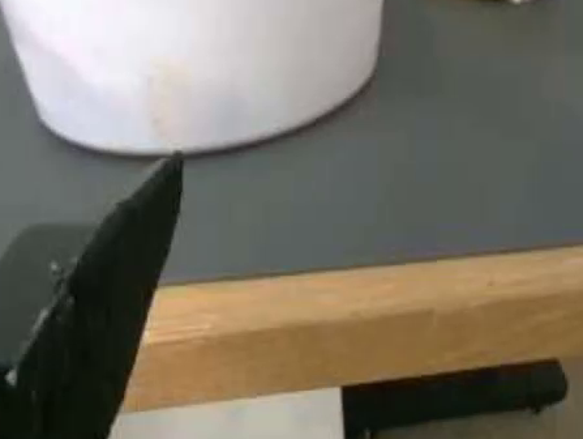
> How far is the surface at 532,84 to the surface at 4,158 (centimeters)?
27.1 centimeters
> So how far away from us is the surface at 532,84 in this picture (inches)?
13.2 inches
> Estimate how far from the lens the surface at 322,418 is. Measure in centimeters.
113.9 centimeters
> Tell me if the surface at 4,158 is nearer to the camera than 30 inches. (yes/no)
yes
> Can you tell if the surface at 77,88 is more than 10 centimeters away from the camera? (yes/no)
yes
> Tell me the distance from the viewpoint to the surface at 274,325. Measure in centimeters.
22.3 centimeters
